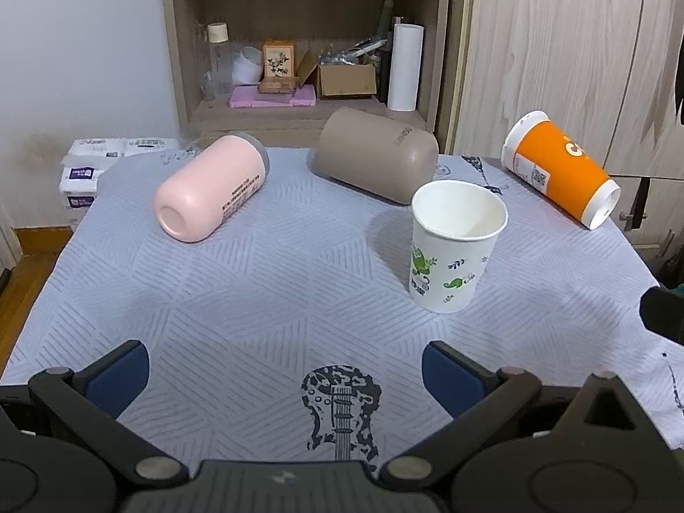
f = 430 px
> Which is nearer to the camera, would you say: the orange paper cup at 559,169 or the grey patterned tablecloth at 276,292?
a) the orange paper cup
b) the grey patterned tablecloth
b) the grey patterned tablecloth
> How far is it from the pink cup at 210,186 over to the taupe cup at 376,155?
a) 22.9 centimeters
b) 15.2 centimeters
b) 15.2 centimeters
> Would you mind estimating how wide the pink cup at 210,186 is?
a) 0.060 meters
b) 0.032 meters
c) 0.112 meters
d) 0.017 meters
a) 0.060 meters
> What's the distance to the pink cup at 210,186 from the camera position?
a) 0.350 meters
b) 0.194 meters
a) 0.350 meters
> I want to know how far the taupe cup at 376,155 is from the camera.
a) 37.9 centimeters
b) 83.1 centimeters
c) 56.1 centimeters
a) 37.9 centimeters
